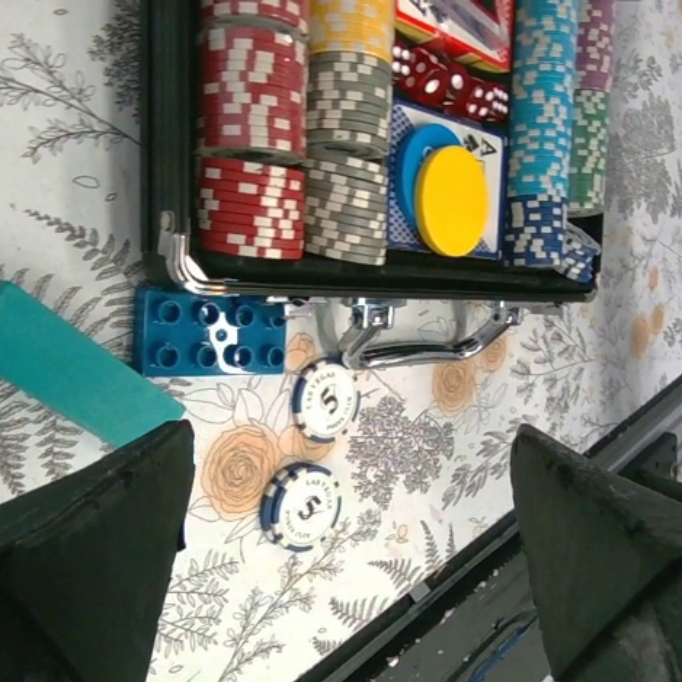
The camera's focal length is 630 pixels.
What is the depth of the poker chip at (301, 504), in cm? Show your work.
True span: about 3.9 cm
Edge pixels: (281, 546), (320, 467)
Apparent span = sqrt((320 - 281)^2 + (546 - 467)^2) = 88 px
Distance = focal length * true span / apparent span = 630 * 3.9 / 88 = 27.9 cm
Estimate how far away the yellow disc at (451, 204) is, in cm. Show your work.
True span: about 4.9 cm
Edge pixels: (451, 146), (451, 255)
Apparent span = 255 - 146 = 109 px
Distance = focal length * true span / apparent span = 630 * 4.9 / 109 = 28.3 cm
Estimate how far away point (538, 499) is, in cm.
12.4
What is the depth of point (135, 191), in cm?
22.4
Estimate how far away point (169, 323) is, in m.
0.223
